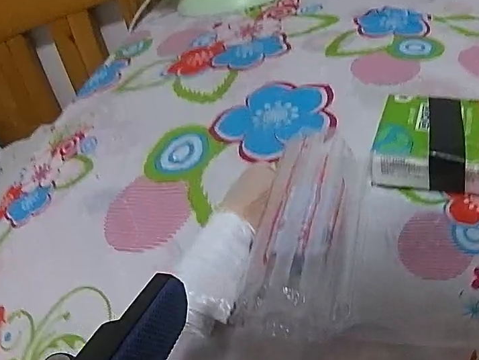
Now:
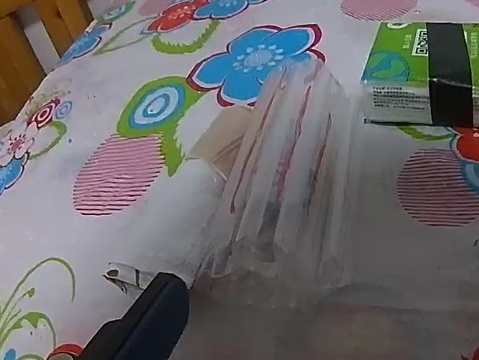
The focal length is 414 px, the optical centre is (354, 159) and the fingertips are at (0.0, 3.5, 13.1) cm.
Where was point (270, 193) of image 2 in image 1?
[296, 247]
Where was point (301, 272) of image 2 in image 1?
[319, 312]
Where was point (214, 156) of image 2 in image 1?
[242, 209]
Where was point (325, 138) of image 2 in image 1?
[339, 200]
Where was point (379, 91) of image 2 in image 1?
[385, 161]
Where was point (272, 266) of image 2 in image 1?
[298, 308]
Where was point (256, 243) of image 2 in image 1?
[285, 288]
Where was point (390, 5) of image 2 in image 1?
[396, 70]
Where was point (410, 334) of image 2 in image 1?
out of view
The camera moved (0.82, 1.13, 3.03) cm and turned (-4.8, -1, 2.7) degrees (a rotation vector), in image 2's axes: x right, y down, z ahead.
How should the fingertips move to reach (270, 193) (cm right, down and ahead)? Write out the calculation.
In image 1: (296, 247)
Lens distortion: small
Without the rotation = (296, 247) rotated by (4.8, 1, -2.7) degrees = (307, 214)
Disparity in x = 307 - 270 = 37 px
Pixels from centre = 307 - 354 = -47 px
Depth = (focal length * move right - pixels from centre * move ahead) / disparity = (414 * 0.82 - (-47) * 3.03) / 37 = (339.48 - (-142.41)) / 37 = 481.89 / 37 = 13.0 cm
Right of the camera = (x - centre x) * depth / focal length = (270 - 354) * 13.0 / 414 = -2.6 cm
Down from the camera = (y - centre y) * depth / focal length = (193 - 159) * 13.0 / 414 = 1.1 cm
Offset = (right, down, depth) - fingertips = (-2.6, 1.1, 13.0) - (0.0, 3.5, 13.1) = (-2.6, -2.4, -0.1) cm
Between the fingers? no
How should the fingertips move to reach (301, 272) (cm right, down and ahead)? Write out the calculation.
In image 1: (319, 312)
Lens distortion: small
Without the rotation = (319, 312) rotated by (4.8, 1, -2.7) degrees = (333, 275)
Disparity in x = 333 - 301 = 32 px
Pixels from centre = 333 - 354 = -21 px
Depth = (focal length * move right - pixels from centre * move ahead) / disparity = (414 * 0.82 - (-21) * 3.03) / 32 = (339.48 - (-63.63)) / 32 = 403.11 / 32 = 12.6 cm
Right of the camera = (x - centre x) * depth / focal length = (301 - 354) * 12.6 / 414 = -1.6 cm
Down from the camera = (y - centre y) * depth / focal length = (272 - 159) * 12.6 / 414 = 3.4 cm
Offset = (right, down, depth) - fingertips = (-1.6, 3.4, 12.6) - (0.0, 3.5, 13.1) = (-1.6, -0.1, -0.5) cm
Between the fingers? yes
